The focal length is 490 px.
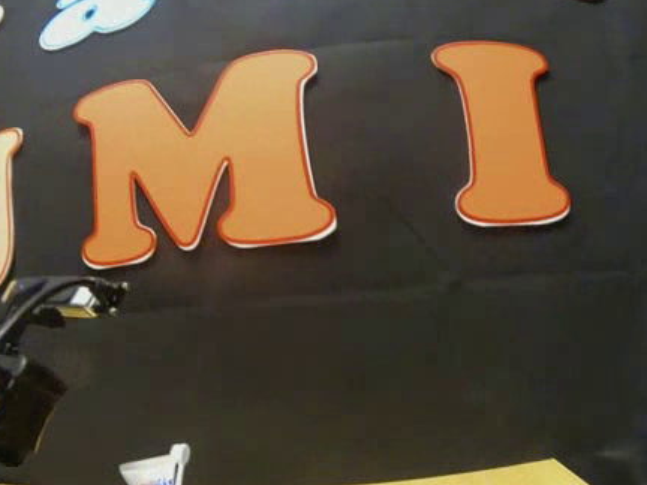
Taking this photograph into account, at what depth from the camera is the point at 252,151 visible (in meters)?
0.602

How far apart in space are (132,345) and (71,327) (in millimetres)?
107

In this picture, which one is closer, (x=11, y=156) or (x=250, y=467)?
(x=250, y=467)

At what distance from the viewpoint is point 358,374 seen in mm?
576

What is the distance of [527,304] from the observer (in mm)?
559

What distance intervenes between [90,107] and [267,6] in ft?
0.996

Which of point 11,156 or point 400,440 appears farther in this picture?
point 11,156

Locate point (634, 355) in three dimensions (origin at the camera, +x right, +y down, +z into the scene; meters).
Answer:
(0.427, 0.150, 0.538)

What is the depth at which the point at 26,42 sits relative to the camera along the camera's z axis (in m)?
0.673

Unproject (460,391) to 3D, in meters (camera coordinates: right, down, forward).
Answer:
(0.177, 0.209, 0.563)

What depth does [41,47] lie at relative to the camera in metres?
0.667

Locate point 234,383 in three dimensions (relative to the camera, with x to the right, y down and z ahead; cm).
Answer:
(-11.7, 20.6, 59.0)

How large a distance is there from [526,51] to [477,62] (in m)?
0.081

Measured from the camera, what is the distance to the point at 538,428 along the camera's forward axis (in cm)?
55.0

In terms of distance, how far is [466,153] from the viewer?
0.578m

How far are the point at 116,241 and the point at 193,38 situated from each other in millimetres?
356

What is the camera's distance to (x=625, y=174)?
1.815ft

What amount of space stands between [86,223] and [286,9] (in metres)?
0.448

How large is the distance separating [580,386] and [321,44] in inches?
24.70

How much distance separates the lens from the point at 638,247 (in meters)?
0.544
